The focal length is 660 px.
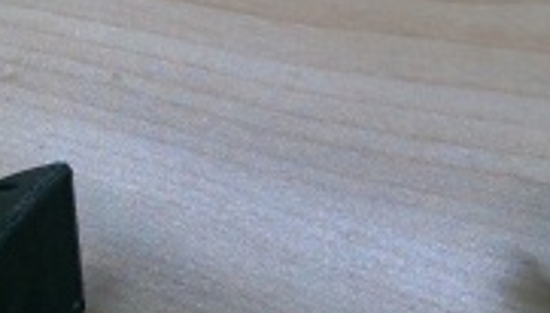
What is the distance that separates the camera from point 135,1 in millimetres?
134

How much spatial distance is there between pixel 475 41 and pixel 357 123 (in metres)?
0.031

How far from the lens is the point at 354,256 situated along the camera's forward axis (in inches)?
4.26

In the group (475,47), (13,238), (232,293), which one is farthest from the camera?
(475,47)

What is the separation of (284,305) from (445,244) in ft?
0.095

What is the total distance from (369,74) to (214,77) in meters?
0.029

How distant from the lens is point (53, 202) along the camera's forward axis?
0.269 feet

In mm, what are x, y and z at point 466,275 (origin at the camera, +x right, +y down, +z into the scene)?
(31, 19, 107)

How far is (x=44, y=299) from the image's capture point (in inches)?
3.10

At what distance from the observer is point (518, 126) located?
0.398ft

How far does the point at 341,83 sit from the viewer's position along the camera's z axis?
125 millimetres

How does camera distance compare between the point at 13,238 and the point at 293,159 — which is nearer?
the point at 13,238

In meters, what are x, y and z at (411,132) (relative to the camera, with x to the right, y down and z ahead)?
(0.025, -0.004, 0.120)

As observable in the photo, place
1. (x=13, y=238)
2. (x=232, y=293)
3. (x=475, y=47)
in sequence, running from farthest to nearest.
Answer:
(x=475, y=47)
(x=232, y=293)
(x=13, y=238)

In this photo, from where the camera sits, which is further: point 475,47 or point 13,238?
point 475,47

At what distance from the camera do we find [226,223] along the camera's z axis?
11.1 centimetres

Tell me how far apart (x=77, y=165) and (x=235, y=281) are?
0.116ft

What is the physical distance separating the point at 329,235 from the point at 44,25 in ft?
0.230

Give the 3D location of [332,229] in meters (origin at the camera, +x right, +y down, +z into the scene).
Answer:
(0.010, 0.012, 0.111)

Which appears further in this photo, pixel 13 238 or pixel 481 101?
pixel 481 101

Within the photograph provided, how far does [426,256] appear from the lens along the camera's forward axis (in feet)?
0.356

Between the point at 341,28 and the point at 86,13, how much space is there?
0.051 m

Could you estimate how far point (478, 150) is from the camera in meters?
0.118
